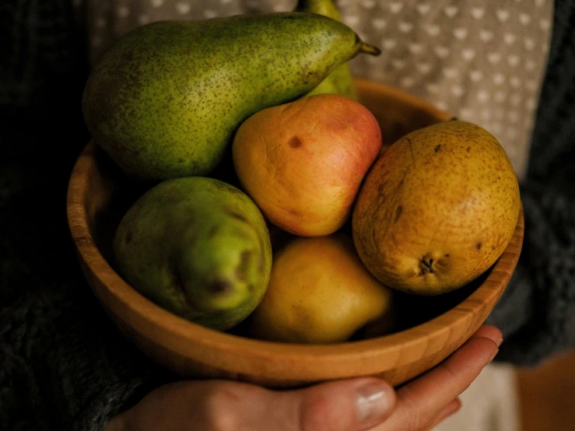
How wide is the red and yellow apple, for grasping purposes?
63 millimeters
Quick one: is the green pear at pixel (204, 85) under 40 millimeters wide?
no
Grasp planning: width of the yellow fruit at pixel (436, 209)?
75 millimeters
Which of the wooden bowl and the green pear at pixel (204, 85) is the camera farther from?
the green pear
